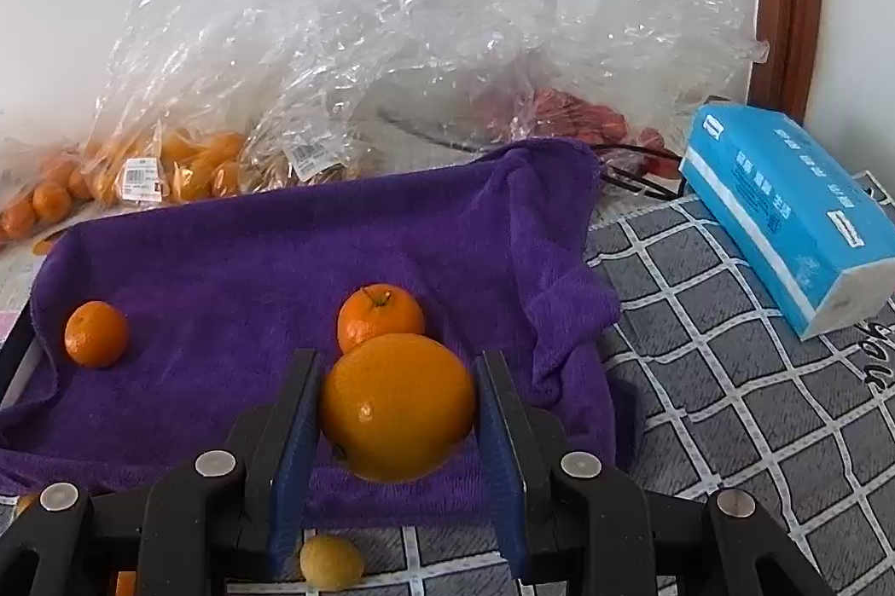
Along the camera's depth axis, the blue tissue pack relative to the orange at (395,407) is farther.
the purple towel at (219,288) is the destination; in depth from the camera, the orange at (395,407) goes farther
Answer: to be horizontally centred in the photo, the blue tissue pack moves left.
To reach the purple towel at (219,288), the orange at (395,407) would have to move horizontally in the image, toward the left.
Along the image's vertical axis, the blue tissue pack is displaced from the orange at (395,407) in this direction: up.
